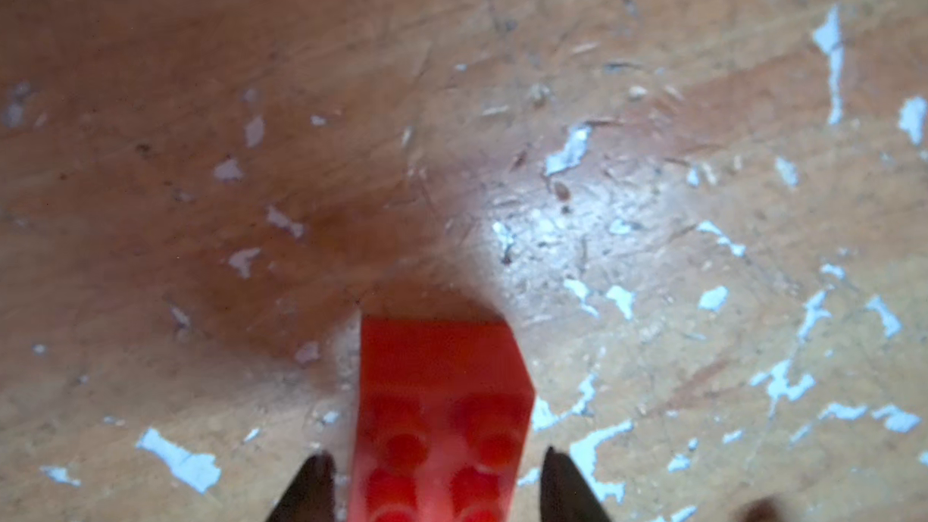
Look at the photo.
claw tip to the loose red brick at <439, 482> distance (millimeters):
6
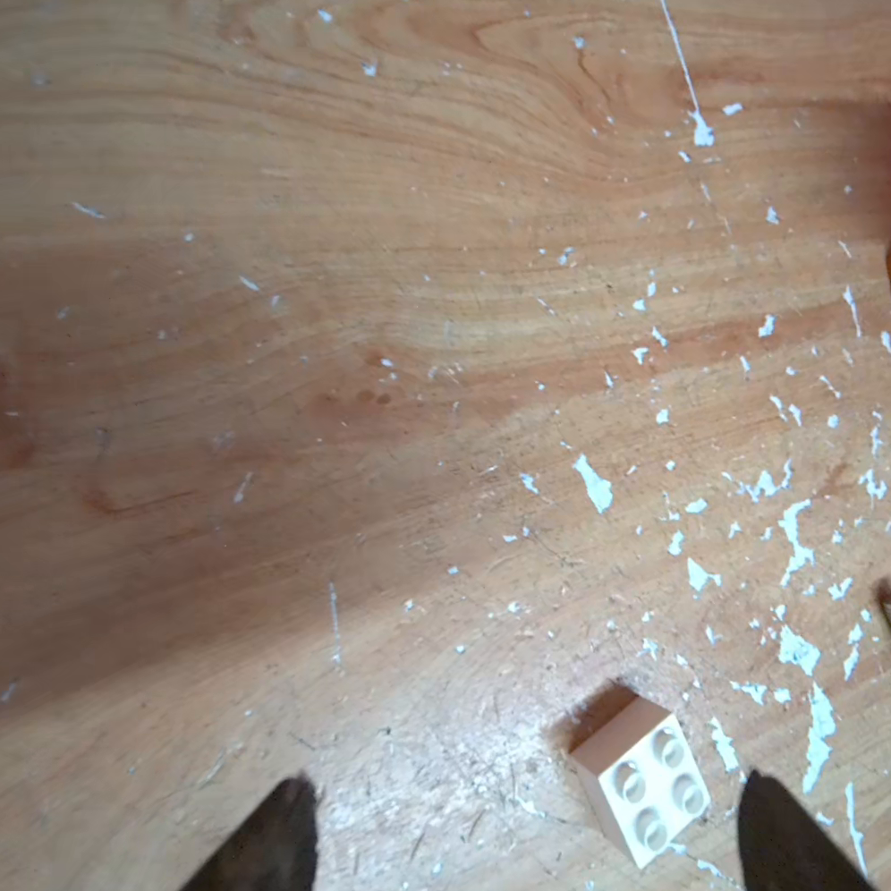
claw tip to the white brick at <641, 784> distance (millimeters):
104
